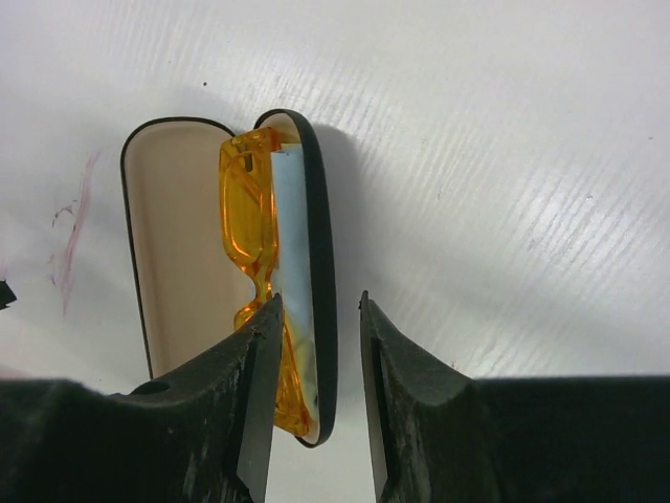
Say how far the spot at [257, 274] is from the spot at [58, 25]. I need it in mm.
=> 190 millimetres.
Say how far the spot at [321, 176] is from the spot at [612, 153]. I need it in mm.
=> 128 millimetres.
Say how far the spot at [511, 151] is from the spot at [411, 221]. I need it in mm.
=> 56 millimetres.
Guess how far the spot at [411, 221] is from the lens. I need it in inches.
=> 8 inches.
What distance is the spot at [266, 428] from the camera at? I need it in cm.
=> 11 centimetres.
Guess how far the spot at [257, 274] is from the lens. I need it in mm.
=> 192 millimetres.
